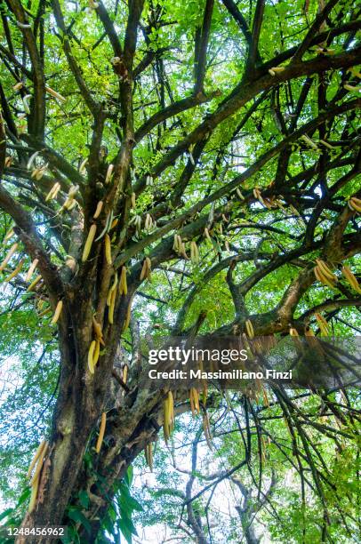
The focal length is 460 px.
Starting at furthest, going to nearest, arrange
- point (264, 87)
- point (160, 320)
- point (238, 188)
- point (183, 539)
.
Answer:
point (183, 539)
point (160, 320)
point (238, 188)
point (264, 87)

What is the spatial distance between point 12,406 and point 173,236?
3.00 meters

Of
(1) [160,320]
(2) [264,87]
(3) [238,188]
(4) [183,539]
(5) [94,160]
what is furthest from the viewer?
(4) [183,539]

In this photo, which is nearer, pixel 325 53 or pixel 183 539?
pixel 325 53

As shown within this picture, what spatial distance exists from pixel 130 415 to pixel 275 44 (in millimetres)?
2457

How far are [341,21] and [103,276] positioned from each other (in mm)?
2116

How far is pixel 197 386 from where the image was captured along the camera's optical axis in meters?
2.71

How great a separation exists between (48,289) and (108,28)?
4.16 feet

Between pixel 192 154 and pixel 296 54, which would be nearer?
pixel 296 54

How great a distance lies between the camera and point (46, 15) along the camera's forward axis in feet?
9.85

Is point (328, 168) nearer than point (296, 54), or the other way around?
point (296, 54)

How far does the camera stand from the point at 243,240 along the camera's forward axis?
15.2 ft

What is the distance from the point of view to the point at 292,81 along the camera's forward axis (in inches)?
138

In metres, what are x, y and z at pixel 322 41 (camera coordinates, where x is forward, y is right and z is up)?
(2.45, 0.75, 1.22)

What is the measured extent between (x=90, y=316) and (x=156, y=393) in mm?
701

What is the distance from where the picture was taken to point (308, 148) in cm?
321

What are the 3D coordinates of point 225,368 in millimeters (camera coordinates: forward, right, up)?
(2768, 269, -578)

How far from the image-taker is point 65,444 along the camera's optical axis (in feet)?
7.03

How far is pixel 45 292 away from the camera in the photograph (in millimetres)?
2684

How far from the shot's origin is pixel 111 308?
2346 mm

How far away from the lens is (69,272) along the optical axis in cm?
245

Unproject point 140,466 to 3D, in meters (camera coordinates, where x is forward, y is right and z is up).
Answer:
(5.66, -0.49, -2.38)

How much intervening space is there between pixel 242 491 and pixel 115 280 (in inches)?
195
